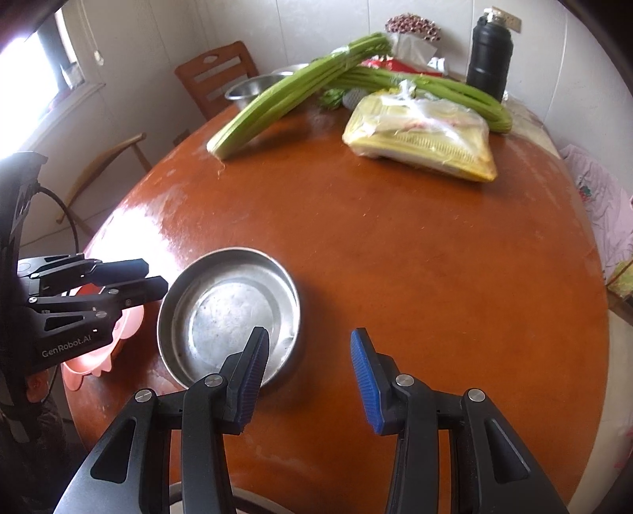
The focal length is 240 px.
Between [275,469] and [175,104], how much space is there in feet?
4.519

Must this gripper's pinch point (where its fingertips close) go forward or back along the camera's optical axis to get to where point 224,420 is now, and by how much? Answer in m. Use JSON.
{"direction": "back", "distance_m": 0.068}

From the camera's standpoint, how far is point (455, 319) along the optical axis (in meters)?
0.187

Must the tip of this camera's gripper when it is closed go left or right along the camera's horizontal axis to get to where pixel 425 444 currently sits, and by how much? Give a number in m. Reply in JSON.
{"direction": "right", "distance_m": 0.029}

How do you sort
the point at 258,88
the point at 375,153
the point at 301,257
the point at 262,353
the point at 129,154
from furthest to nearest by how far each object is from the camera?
the point at 129,154, the point at 258,88, the point at 375,153, the point at 301,257, the point at 262,353

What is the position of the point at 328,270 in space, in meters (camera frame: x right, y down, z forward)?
(0.015, 0.000, 0.226)

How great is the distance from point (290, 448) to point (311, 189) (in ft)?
0.886

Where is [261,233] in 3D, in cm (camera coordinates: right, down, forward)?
(-5.4, -3.9, 25.7)

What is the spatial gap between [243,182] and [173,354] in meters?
0.230

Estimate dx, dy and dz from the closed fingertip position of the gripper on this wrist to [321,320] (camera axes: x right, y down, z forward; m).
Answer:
(0.006, 0.005, 0.074)

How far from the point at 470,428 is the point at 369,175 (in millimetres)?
289

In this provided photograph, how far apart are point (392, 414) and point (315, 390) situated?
0.119 meters

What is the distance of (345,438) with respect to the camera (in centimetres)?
15.2

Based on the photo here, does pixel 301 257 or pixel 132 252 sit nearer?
pixel 301 257

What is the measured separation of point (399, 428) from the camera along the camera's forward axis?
0.211 feet

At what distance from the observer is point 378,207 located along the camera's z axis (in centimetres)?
25.8

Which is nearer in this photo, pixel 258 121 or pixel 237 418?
pixel 237 418

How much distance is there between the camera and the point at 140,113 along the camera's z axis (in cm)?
72.2

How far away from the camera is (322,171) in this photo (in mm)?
299

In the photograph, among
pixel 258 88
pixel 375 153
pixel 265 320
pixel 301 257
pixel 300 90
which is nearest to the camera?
pixel 265 320

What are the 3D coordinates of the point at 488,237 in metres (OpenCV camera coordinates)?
(0.199, -0.037, 0.224)

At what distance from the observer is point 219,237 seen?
10.35 inches

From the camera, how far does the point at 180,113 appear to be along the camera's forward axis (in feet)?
3.024

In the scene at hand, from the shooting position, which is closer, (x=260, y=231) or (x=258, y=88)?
(x=260, y=231)

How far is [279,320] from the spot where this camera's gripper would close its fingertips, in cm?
7.9

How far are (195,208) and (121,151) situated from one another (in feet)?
2.595

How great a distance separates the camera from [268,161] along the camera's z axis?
32.6 cm
